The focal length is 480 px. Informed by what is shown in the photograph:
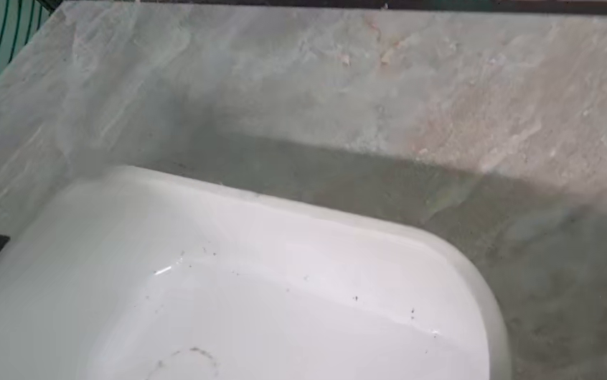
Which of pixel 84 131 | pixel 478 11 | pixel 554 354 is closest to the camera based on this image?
pixel 554 354

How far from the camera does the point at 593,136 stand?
0.671ft

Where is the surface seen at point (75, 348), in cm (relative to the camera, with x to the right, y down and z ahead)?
(-10.8, 7.6, 28.3)

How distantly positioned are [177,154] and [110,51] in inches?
6.47

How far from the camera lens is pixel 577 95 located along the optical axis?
0.22 meters

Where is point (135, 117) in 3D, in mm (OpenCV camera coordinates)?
(-108, -44, 401)

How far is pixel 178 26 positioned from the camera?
44.0 cm

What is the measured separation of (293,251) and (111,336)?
12.4 cm

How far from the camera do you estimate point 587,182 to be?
0.637 ft

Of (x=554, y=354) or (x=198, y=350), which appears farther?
(x=198, y=350)

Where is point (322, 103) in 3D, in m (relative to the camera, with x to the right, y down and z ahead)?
(0.015, -0.048, 0.310)

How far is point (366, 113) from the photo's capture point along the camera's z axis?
0.944 feet

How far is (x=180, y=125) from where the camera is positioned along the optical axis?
1.210ft

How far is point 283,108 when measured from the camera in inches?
12.83

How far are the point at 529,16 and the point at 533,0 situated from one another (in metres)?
0.04

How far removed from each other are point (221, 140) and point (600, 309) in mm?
248

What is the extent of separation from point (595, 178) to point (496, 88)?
2.99 inches

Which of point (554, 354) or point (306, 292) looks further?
point (306, 292)

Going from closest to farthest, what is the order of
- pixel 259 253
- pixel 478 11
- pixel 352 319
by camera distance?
pixel 352 319 → pixel 259 253 → pixel 478 11

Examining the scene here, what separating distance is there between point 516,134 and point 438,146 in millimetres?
42

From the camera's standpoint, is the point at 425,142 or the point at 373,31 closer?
the point at 425,142

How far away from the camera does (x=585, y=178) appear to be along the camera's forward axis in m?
0.20

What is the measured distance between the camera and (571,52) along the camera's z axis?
0.773 ft
